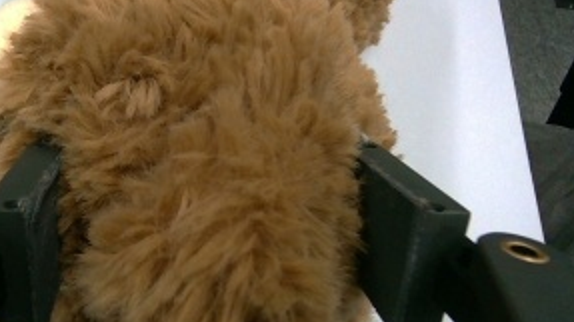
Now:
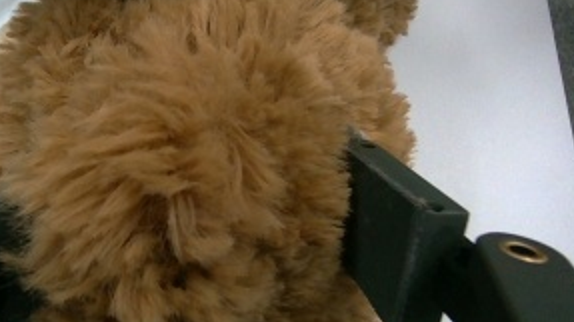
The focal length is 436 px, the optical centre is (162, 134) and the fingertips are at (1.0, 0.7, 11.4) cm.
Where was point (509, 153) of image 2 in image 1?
[465, 132]
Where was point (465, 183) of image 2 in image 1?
[437, 166]
